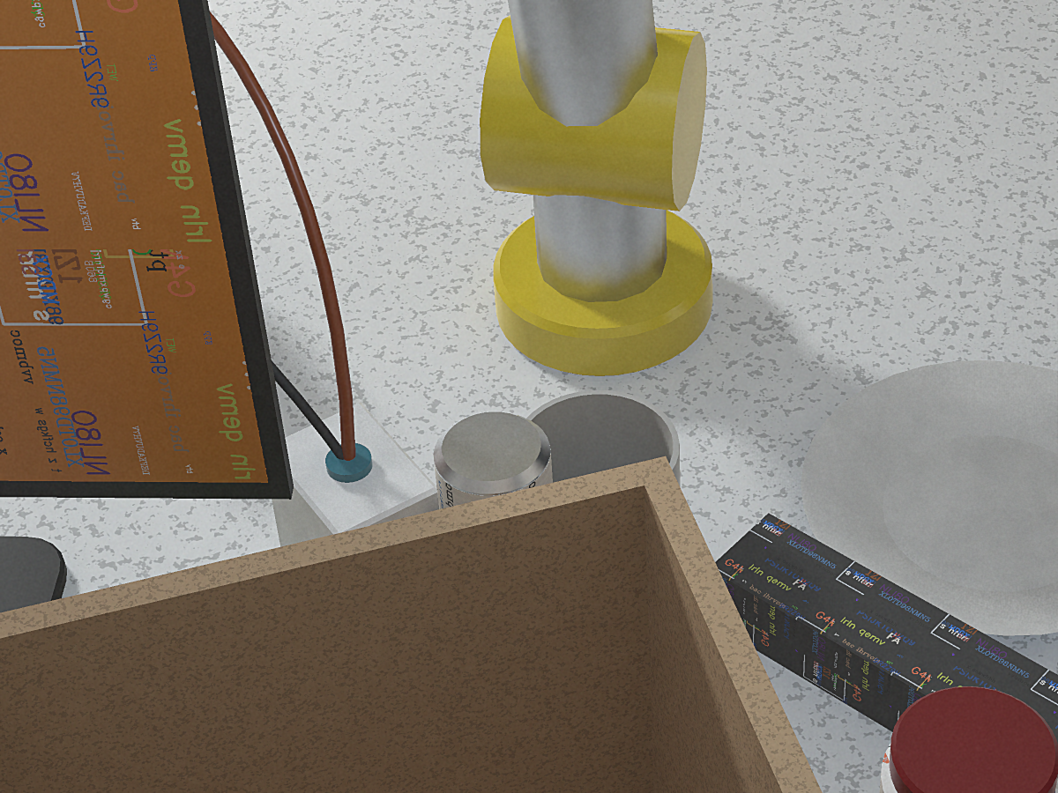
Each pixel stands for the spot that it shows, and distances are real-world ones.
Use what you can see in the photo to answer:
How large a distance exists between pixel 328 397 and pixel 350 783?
34.4 centimetres

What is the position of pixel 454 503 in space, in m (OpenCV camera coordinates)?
(-0.033, 0.048, 1.032)

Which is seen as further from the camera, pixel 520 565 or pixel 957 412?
pixel 957 412

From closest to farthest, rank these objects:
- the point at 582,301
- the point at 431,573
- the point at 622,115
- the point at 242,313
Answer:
the point at 431,573 < the point at 242,313 < the point at 622,115 < the point at 582,301

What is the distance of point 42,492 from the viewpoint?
1.03m

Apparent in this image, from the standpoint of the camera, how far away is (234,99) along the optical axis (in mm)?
1477

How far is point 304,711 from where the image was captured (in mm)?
924

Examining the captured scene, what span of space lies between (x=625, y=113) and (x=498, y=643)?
0.34 meters

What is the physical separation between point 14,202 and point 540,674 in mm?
287

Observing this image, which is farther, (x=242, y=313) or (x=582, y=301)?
(x=582, y=301)

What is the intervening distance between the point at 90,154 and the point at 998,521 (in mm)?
511

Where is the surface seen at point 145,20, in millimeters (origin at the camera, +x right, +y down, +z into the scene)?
(-143, -140, 855)

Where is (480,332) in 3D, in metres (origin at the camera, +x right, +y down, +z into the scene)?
(-0.027, -0.036, 1.297)

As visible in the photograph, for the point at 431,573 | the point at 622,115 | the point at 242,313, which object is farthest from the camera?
the point at 622,115

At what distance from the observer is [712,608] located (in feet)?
2.77

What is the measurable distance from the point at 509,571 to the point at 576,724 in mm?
106

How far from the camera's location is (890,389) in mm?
1218

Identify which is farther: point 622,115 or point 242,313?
point 622,115

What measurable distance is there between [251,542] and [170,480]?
0.553 ft

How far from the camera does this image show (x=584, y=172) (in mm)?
1183

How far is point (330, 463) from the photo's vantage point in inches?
42.42

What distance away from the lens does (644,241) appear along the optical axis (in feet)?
4.06

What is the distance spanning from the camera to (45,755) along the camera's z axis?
2.953 feet
